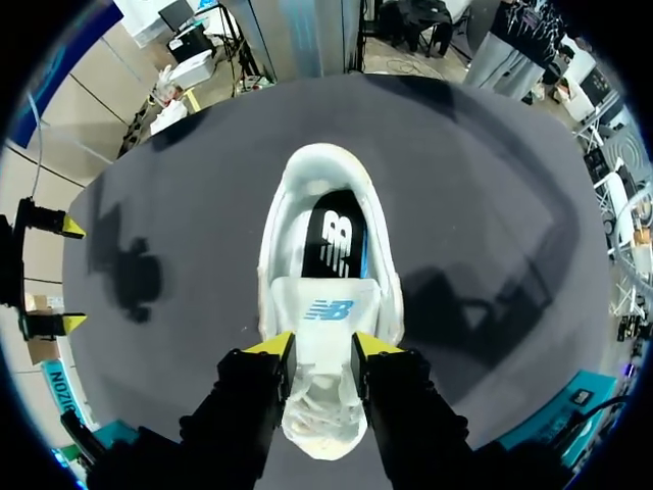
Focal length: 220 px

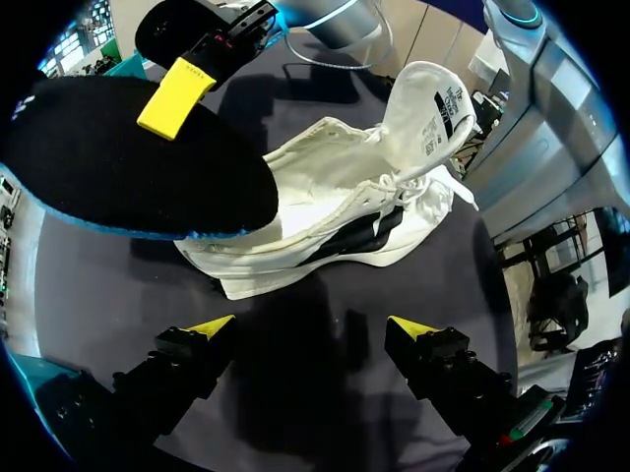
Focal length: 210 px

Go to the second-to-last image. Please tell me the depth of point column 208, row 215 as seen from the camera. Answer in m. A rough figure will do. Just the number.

0.25

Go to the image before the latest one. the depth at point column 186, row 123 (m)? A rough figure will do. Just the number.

0.28

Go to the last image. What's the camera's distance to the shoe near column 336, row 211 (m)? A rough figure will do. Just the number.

0.12

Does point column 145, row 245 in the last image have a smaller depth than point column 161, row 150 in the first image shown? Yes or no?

yes

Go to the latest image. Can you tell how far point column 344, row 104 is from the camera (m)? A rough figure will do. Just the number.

0.31

